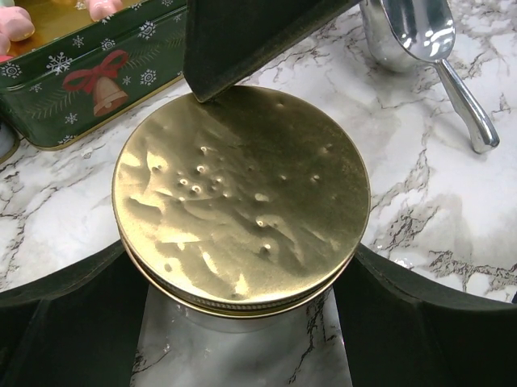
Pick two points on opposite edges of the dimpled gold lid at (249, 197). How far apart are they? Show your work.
True span: about 7.7 cm
Opposite edges: (117, 219), (367, 178)
Span in the image = sqrt((367 - 117)^2 + (219 - 178)^2) = 253 px
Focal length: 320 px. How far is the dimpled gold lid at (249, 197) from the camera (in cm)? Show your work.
Distance = focal length * true span / span in the image = 320 * 7.7 / 253 = 9.7 cm
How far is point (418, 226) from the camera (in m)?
0.175
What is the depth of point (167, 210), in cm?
9.1
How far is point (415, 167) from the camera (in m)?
0.194
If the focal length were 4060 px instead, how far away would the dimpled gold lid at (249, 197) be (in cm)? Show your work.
Distance = focal length * true span / span in the image = 4060 * 7.7 / 253 = 123.6 cm
